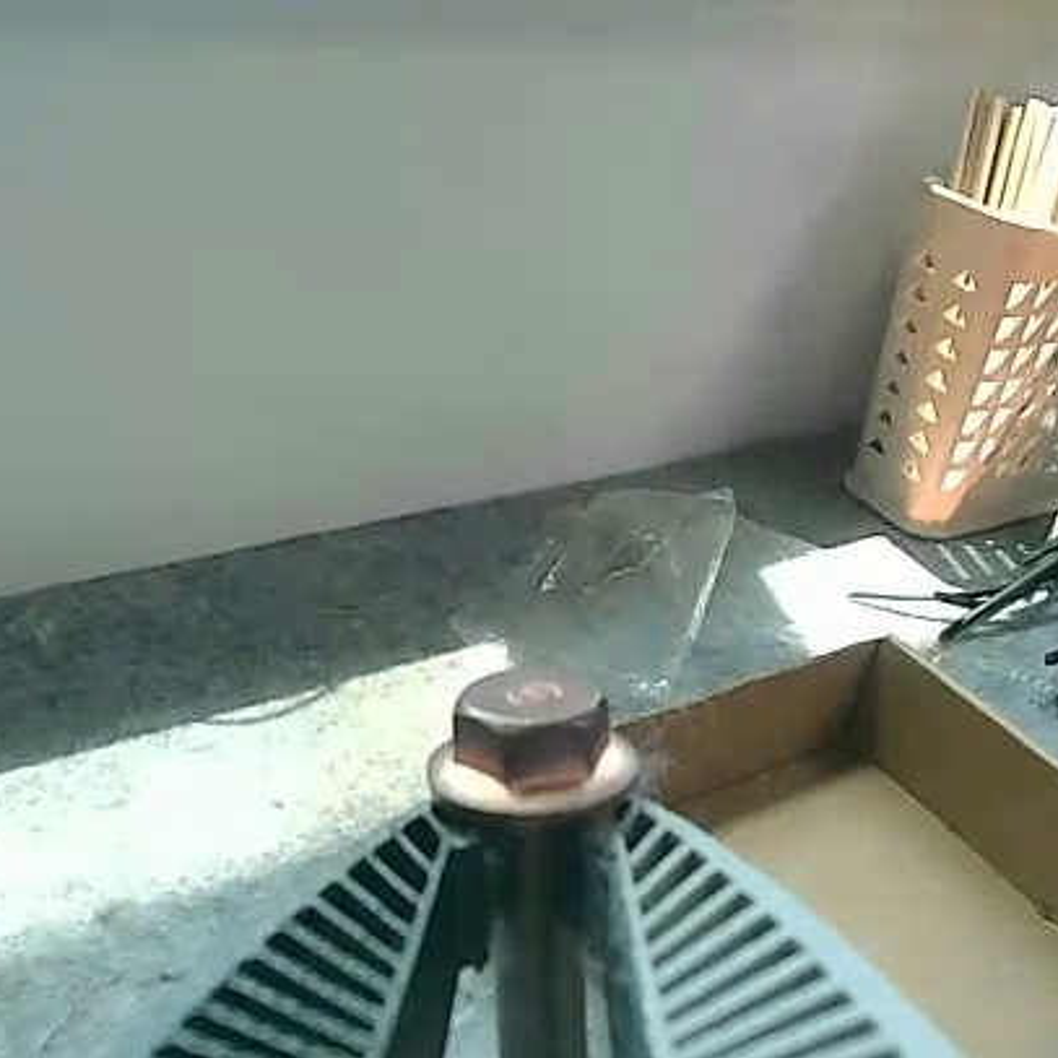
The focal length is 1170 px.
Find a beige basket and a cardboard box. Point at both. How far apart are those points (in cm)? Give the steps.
Beige basket: at (968, 430), depth ≈ 56.4 cm
Cardboard box: at (1048, 934), depth ≈ 38.1 cm
Difference in the image plane ≈ 19.7 cm
Depth difference = 56.4 − 38.1 = 18.3 cm
Straight-line distance = √(difference in the image plane² + depth difference²) = √(19.7² + 18.3²) = 26.9 cm
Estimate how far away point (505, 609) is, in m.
0.50
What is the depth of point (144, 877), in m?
0.36
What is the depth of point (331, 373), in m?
0.49
